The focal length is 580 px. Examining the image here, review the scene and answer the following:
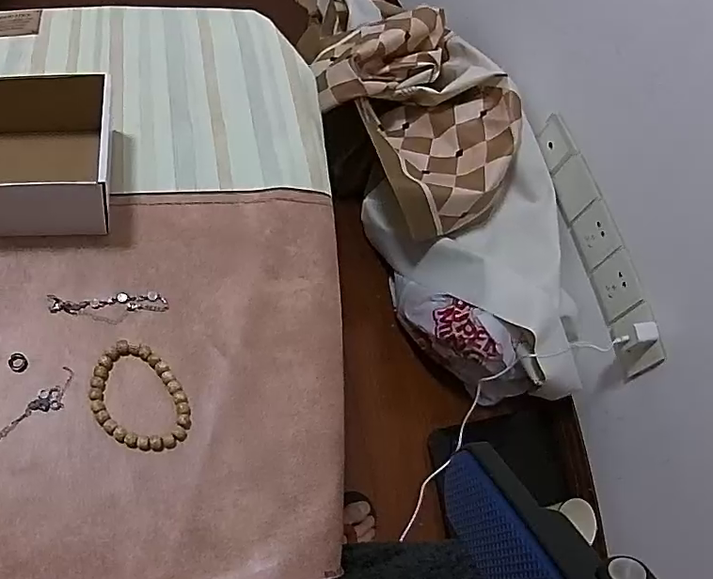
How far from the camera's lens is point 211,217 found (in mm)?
478

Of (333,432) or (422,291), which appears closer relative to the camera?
(333,432)

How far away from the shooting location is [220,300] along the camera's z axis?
0.447 metres

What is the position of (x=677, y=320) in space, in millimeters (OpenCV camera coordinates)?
(475, 44, 751)

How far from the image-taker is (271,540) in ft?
1.237

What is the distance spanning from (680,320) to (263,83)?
648 millimetres

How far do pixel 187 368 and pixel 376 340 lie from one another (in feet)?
2.002

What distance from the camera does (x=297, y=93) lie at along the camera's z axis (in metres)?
0.573

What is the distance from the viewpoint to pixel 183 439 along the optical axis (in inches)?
15.21

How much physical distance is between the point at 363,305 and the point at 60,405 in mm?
698

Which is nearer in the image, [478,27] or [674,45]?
[674,45]

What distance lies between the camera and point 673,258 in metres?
0.753

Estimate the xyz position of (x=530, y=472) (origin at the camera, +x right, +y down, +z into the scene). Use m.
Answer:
(0.317, 0.312, 0.953)

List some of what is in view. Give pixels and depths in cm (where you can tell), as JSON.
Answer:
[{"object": "wooden bead bracelet", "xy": [139, 410]}, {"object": "pink mat", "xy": [236, 490], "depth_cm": 38.5}, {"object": "thin necklace", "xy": [17, 424]}, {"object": "empty white cardboard box", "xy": [1, 208], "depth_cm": 37.5}, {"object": "small silver bracelet", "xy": [118, 299]}]

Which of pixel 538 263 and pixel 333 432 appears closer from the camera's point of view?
pixel 333 432

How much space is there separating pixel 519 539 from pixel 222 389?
351 mm

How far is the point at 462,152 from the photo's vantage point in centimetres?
93.4

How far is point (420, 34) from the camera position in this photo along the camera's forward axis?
92.1 cm
